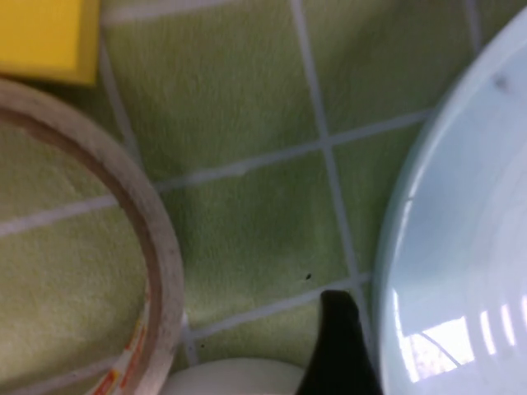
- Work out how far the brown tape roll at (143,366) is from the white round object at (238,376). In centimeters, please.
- 2.4 cm
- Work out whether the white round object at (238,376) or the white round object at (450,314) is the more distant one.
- The white round object at (450,314)
